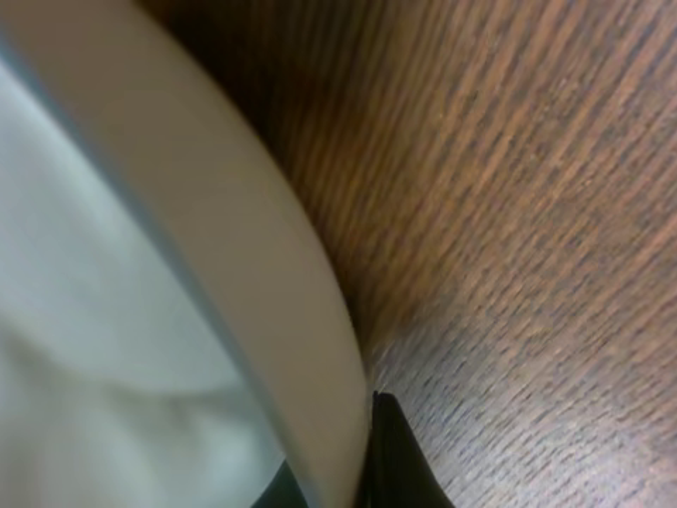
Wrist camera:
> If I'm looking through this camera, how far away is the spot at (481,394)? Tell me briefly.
About 10 centimetres from the camera.
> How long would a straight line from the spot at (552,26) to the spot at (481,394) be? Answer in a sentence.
It's about 7 centimetres.
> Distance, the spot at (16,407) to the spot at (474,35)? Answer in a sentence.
That's roughly 18 centimetres.
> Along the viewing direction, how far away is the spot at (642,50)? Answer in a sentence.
The camera is 6 centimetres from the spot at (642,50).
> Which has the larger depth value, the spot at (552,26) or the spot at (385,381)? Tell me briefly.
The spot at (385,381), I'd say.
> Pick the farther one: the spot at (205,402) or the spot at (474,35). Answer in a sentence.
The spot at (205,402) is farther.
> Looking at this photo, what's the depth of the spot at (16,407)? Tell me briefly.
Somewhere near 16 centimetres.
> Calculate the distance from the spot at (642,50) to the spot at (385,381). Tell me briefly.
Around 8 centimetres, point to point.
